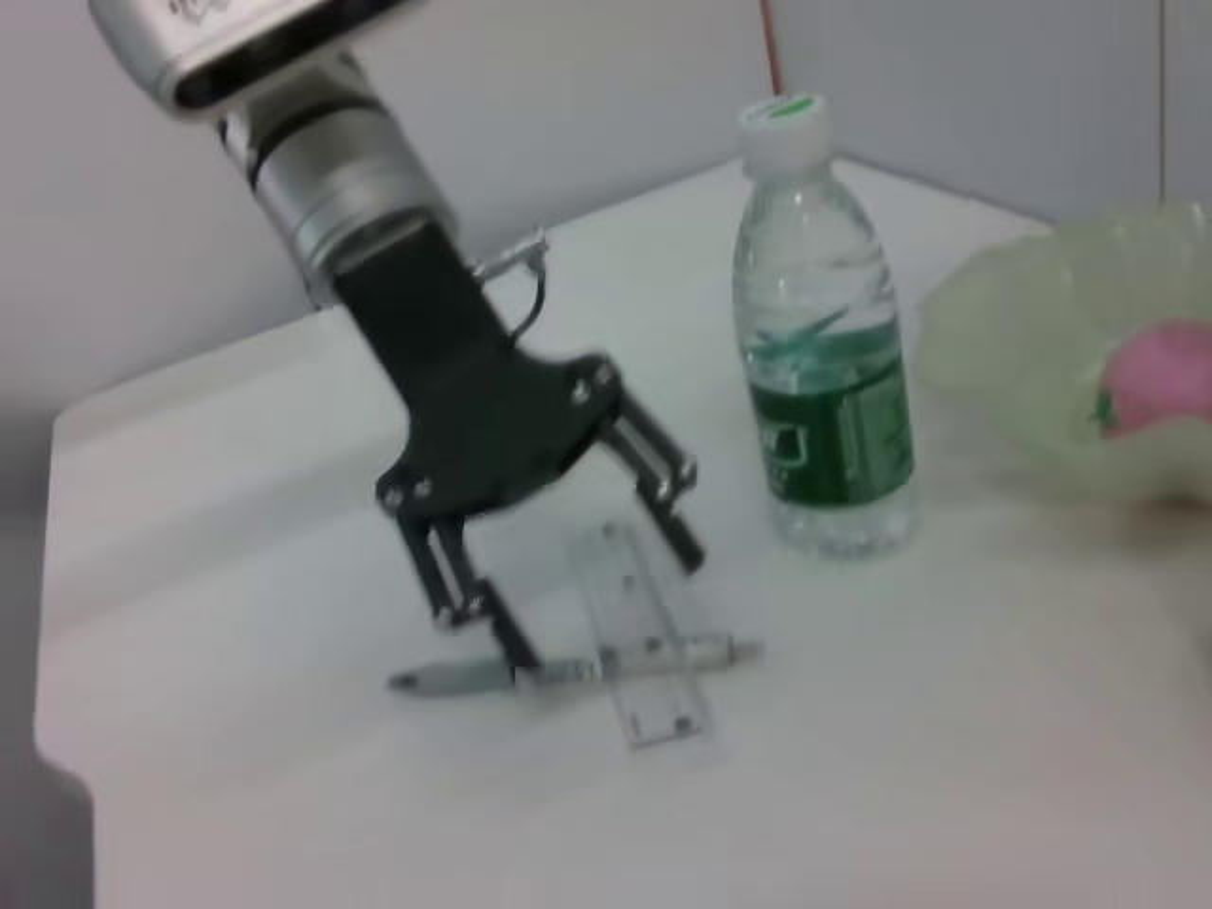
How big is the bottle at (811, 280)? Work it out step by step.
Physical span ≈ 17.7 cm
Opposite edges: (791, 98), (843, 557)
Span in the image = √((843 − 791)² + (557 − 98)²) = 462 px
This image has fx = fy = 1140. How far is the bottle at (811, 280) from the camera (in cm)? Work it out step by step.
Depth = focal length × physical span ÷ span in the image = 1140 × 17.7 ÷ 462 = 43.7 cm
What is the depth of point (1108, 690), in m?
0.37
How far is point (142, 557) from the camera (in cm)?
59.4
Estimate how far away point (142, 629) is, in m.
0.54
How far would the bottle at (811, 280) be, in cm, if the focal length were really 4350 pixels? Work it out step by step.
Depth = focal length × physical span ÷ span in the image = 4350 × 17.7 ÷ 462 = 166.7 cm
